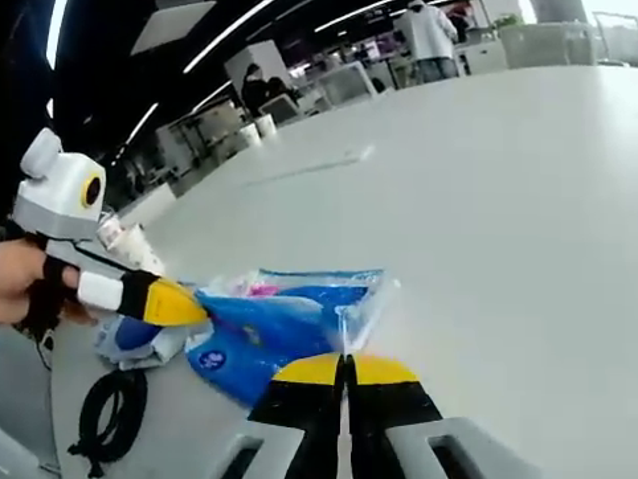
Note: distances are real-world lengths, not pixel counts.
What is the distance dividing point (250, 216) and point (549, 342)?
0.369 m

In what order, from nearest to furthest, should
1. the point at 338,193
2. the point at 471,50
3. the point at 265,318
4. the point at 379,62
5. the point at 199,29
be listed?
the point at 265,318 < the point at 338,193 < the point at 471,50 < the point at 379,62 < the point at 199,29

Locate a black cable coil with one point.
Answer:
[107, 409]

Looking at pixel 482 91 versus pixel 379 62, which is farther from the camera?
pixel 379 62

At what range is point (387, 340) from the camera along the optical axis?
0.140 metres

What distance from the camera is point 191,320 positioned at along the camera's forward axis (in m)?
0.175

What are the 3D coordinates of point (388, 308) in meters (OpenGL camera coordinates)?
(0.040, -0.041, -0.157)

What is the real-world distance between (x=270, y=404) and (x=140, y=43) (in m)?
3.909

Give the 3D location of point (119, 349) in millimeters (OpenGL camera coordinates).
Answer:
(-212, -116, -222)

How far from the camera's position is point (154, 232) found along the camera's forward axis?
0.660m

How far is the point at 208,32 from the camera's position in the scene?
3.400 meters

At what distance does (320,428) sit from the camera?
6.2 cm

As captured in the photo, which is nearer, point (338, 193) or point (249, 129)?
point (338, 193)

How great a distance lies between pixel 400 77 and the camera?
2880 millimetres

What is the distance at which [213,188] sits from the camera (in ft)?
2.291

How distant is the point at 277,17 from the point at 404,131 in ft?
18.741

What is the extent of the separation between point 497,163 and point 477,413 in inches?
8.99

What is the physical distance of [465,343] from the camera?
0.378ft
